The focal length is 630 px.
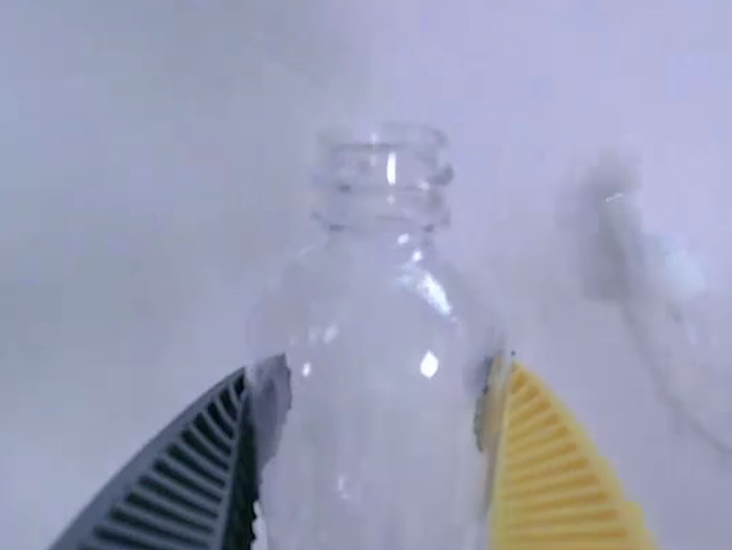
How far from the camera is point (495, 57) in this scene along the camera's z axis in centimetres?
22.5

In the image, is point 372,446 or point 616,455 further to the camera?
point 616,455

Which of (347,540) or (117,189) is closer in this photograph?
(347,540)

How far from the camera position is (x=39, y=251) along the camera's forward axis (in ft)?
0.776

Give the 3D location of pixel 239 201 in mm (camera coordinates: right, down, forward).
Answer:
(-47, -27, 232)

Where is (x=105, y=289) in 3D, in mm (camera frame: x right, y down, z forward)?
(-98, 6, 236)

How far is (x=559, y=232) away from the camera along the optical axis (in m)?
0.225

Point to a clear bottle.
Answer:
(372, 292)

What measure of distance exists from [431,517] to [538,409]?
3.6 centimetres

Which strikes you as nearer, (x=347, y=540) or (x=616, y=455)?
(x=347, y=540)

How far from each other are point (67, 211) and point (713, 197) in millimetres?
233

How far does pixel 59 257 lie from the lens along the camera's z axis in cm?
23.6

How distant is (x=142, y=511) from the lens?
0.362ft

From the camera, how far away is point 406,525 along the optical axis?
12.5 cm

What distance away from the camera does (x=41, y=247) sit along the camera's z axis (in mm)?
237

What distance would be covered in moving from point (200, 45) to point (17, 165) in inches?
3.26

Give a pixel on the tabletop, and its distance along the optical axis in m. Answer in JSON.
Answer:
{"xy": [75, 154], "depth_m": 0.236}

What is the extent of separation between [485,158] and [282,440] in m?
0.137

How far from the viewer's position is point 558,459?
5.06 inches
